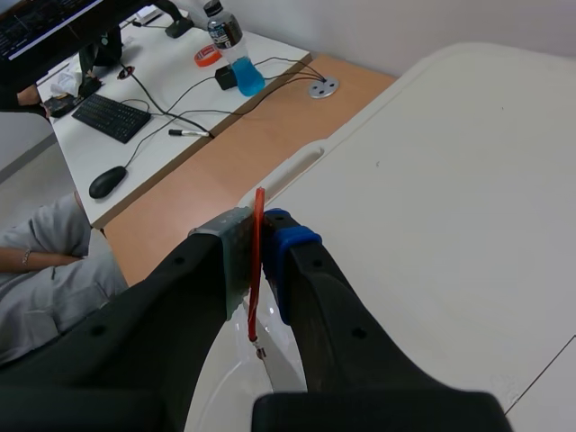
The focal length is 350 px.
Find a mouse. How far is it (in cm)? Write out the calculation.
Pixel: (108, 182)
Edges: (90, 196), (123, 167)
Size in the image = sqrt((123 - 90)^2 + (196 - 167)^2) = 44 px
Real size ≈ 10.4 cm
Distance from the camera = focal length * real size / size in the image = 350 * 10.4 / 44 = 82.7 cm
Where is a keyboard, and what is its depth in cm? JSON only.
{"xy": [112, 117], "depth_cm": 105.2}
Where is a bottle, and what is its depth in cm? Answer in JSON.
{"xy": [235, 53], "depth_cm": 82.1}
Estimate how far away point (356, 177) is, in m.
0.344
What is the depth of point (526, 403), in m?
0.205
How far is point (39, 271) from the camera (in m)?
1.009
